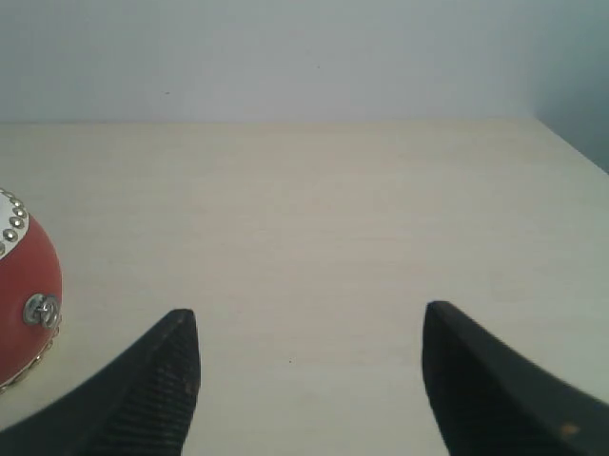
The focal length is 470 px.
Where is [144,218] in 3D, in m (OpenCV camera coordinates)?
(-0.156, 0.009, 0.461)

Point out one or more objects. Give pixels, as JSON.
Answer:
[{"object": "small metal ring", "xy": [41, 310]}]

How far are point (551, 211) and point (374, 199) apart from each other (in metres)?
0.187

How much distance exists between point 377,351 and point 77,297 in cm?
23.6

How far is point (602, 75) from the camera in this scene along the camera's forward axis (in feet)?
2.271

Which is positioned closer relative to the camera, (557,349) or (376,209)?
(557,349)

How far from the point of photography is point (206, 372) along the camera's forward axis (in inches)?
12.56

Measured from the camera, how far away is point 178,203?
488mm

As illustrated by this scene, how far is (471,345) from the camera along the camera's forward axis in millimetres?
93

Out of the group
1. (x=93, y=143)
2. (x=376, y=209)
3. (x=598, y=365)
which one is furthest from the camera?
(x=93, y=143)

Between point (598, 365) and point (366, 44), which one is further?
point (366, 44)

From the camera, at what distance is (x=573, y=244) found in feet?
1.497

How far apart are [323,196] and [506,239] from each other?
189mm

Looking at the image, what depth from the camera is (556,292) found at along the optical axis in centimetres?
39.9

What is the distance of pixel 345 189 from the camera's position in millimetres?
526

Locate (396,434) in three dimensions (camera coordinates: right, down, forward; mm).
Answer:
(57, 138, 289)

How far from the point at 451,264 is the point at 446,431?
334 millimetres

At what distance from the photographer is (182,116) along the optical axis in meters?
0.680
